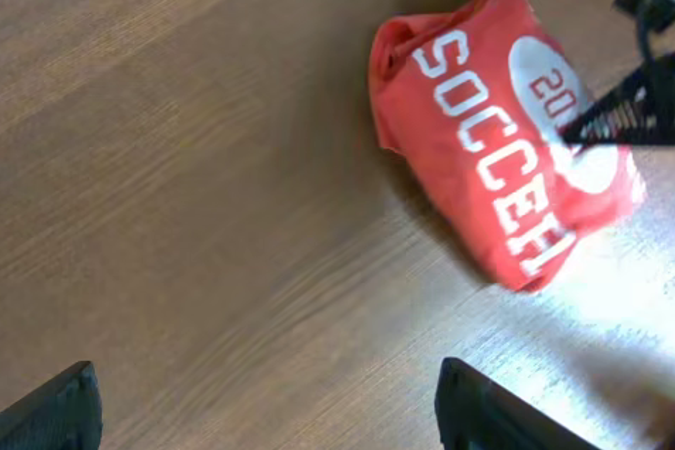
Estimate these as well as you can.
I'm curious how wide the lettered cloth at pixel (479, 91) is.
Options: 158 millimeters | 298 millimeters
158 millimeters
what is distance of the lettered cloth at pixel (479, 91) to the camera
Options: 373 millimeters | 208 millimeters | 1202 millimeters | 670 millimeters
373 millimeters
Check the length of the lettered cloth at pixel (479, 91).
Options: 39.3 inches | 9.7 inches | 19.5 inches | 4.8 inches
9.7 inches
